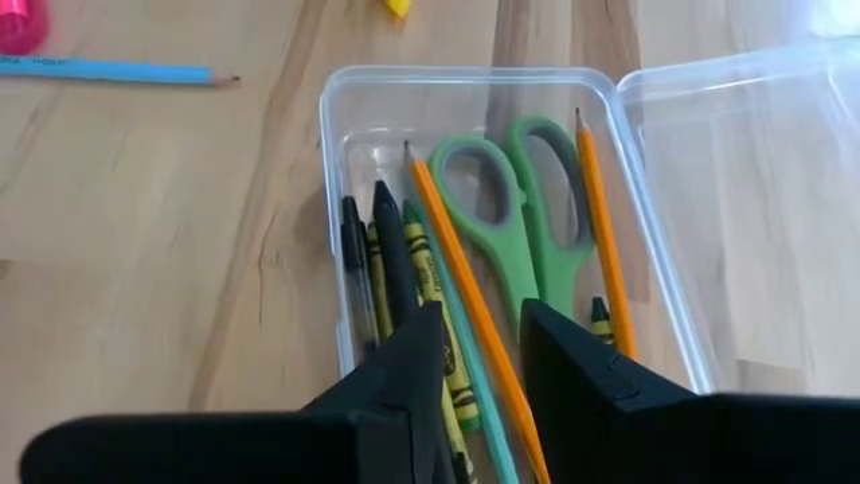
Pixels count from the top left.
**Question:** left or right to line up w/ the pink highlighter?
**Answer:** left

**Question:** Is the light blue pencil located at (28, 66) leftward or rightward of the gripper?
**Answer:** left

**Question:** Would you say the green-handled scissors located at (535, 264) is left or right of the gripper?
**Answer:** right

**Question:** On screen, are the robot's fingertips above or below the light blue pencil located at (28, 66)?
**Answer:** below

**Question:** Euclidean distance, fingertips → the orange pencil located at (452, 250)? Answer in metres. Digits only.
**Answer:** 0.067

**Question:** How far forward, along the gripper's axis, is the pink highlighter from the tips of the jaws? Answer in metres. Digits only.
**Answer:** 0.095

